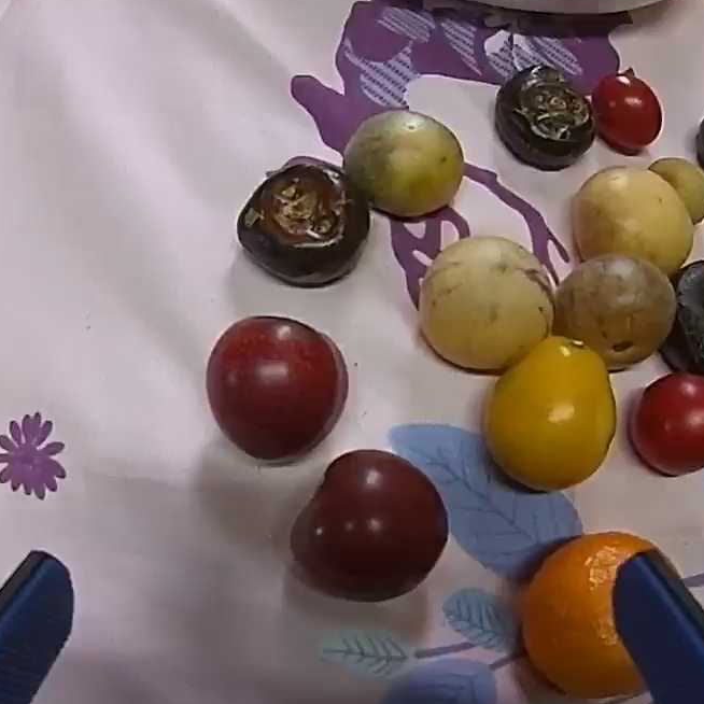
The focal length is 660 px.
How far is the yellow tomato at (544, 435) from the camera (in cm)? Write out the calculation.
Real size ≈ 4.3 cm
Edges: (525, 486), (580, 343)
Size in pixels = √((580 - 525)² + (486 - 343)²) = 153 px
Distance from the camera = focal length × real size / size in pixels = 660 × 4.3 / 153 = 18.5 cm
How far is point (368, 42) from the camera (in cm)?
26.2
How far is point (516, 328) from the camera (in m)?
0.184
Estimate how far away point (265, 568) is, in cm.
18.2
